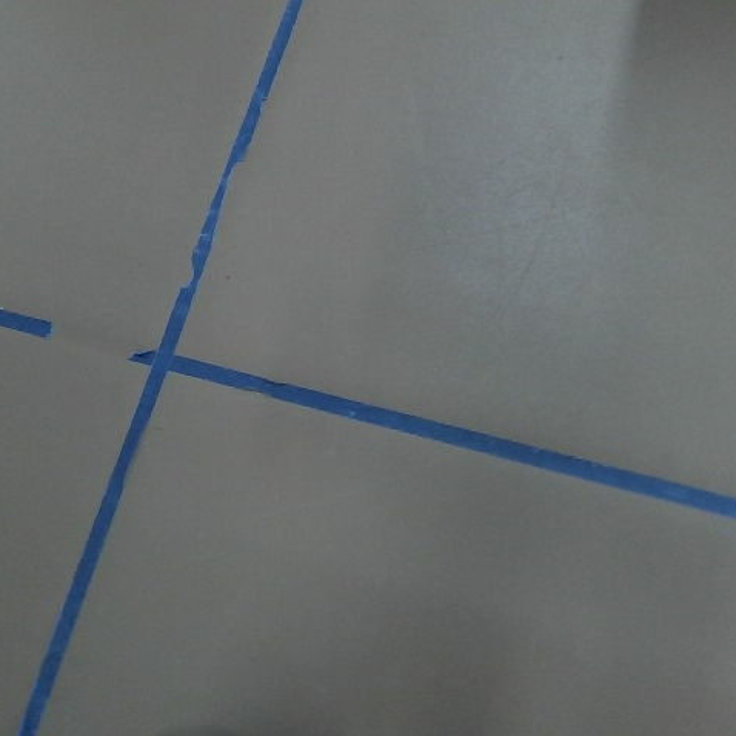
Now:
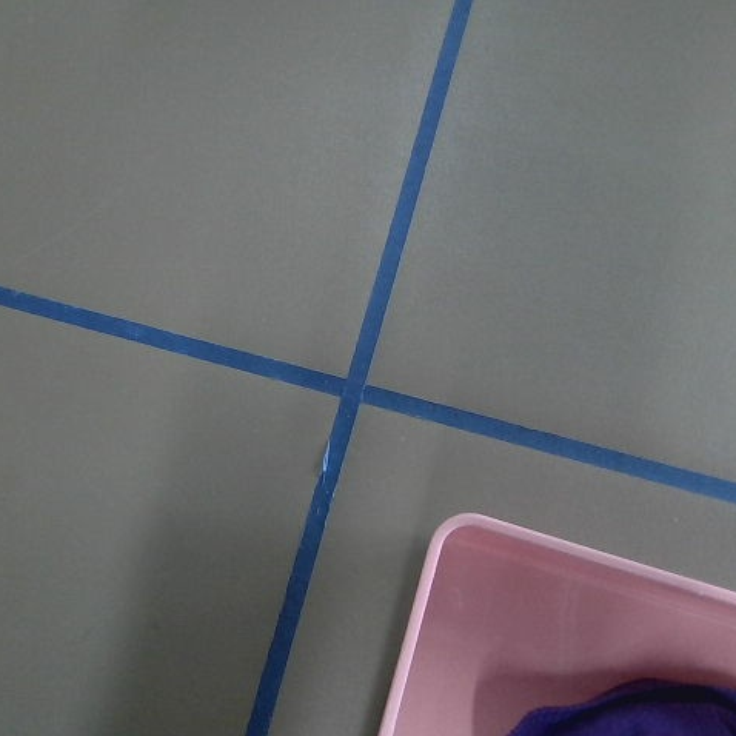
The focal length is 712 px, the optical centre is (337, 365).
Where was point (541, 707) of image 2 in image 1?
out of view
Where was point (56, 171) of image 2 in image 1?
[558, 318]
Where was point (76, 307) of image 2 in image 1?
[605, 465]
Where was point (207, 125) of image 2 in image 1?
[716, 267]
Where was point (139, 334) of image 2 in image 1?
[682, 496]
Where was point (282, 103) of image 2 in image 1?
out of view
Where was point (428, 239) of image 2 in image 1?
out of view
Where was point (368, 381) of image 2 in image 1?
out of view
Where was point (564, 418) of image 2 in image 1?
out of view
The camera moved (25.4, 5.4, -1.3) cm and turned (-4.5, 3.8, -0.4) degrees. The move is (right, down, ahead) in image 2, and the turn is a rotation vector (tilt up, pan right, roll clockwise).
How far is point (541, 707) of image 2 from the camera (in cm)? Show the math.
Same point in image 1: out of view, so can't triangulate
Depth: about 32.3 cm
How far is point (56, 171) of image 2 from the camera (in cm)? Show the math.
Same point in image 1: (558, 318)
Lens distortion: small
Without the rotation = (558, 318) rotated by (4.5, -3.8, 0.4) degrees = (509, 264)
Parallax in x = 509 - 56 = 453 px
Pixels from centre = 509 - 337 = 172 px
Depth = (focal length * move right - pixels from centre * move ahead) / parallax = (712 * 25.4 - 172 * (-1.3)) / 453 = (18084.8 - (-223.6)) / 453 = 18308.4 / 453 = 40.4 cm
